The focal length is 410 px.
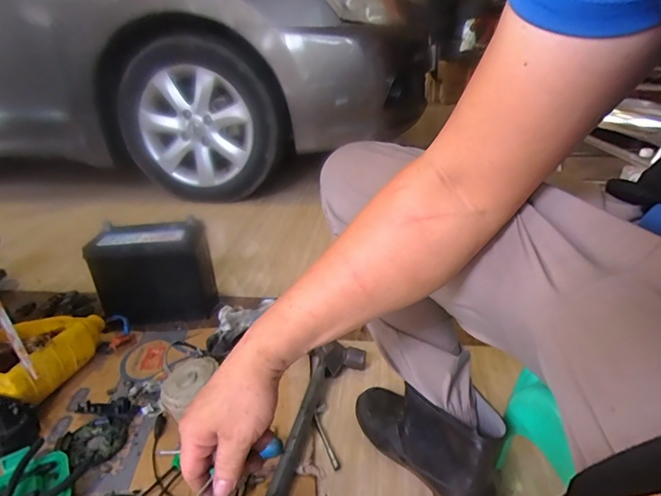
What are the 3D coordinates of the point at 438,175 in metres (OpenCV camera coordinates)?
(0.089, -0.061, 0.345)

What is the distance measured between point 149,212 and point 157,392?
93.2 centimetres

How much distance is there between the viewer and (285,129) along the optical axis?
6.529ft

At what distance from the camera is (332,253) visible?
36.6 centimetres

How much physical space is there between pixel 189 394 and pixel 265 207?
1.061 metres

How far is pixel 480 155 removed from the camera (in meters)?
0.312

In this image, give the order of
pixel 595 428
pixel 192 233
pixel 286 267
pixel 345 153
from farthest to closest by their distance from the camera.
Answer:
pixel 286 267 → pixel 192 233 → pixel 345 153 → pixel 595 428

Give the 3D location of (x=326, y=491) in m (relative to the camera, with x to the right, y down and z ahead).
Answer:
(-0.006, 0.339, 0.576)

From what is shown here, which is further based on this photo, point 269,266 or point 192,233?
point 269,266

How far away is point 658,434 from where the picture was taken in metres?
0.181

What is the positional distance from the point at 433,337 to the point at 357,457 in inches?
9.72

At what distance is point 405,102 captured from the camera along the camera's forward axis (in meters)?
1.825

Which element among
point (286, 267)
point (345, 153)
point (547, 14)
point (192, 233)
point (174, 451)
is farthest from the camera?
point (286, 267)

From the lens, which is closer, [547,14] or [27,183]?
[547,14]

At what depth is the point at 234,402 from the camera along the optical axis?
0.329 m

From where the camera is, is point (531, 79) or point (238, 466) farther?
point (238, 466)

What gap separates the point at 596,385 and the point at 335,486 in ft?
1.541

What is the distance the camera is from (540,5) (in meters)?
0.240

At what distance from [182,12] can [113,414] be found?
1.466 metres

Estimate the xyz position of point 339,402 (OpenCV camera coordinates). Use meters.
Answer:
(0.015, 0.272, 0.727)

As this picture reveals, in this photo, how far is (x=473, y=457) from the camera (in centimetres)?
49.6

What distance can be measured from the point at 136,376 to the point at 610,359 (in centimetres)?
78.9

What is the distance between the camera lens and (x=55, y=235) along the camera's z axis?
140.8 cm
